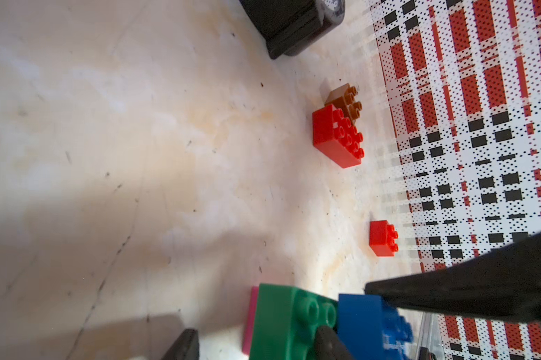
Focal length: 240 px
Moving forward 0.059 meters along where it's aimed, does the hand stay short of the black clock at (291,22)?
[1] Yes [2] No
1
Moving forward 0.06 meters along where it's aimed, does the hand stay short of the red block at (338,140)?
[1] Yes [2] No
1
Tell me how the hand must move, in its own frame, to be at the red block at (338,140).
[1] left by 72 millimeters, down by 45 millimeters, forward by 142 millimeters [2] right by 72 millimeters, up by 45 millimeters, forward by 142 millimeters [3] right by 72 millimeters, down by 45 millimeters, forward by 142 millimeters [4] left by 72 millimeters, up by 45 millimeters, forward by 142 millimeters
2
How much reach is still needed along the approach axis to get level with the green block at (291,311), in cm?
0.5 centimeters
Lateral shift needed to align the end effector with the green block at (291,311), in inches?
right by 0.6 inches
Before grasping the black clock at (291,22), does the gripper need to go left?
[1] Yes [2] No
2
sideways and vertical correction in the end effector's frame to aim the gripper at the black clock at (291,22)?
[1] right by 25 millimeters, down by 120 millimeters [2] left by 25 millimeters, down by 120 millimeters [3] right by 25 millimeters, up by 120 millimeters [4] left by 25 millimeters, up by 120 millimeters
3
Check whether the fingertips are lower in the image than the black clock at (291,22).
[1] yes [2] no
1
